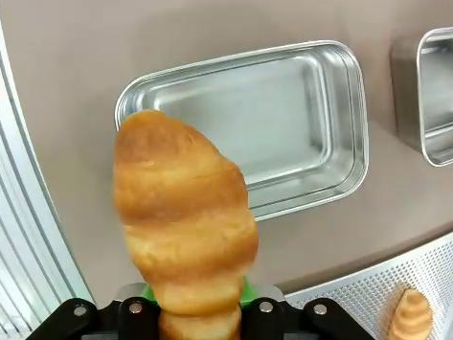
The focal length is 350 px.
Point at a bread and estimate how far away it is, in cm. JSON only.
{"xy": [180, 194], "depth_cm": 9.9}
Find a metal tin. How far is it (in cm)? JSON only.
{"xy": [283, 110], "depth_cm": 29.3}
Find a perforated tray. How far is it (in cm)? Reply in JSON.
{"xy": [438, 268], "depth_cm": 39.0}
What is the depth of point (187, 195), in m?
0.10
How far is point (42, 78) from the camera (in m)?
0.27
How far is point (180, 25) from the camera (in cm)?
26.9
